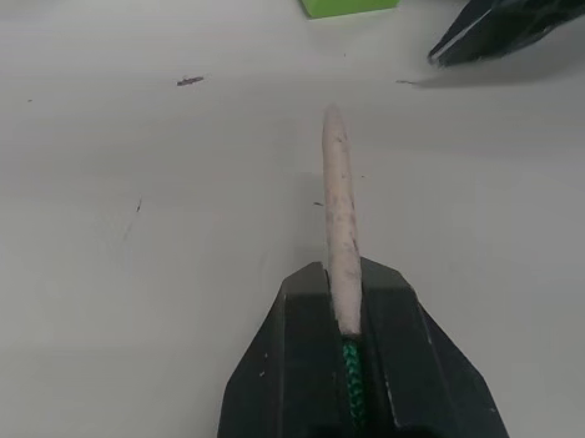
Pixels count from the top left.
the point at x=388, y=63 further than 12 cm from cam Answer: Yes
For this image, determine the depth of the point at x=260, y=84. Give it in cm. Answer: 14.2
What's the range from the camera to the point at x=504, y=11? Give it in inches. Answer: 5.1
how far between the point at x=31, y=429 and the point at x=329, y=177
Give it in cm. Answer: 7.1
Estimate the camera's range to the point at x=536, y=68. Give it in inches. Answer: 5.8
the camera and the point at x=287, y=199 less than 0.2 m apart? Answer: Yes
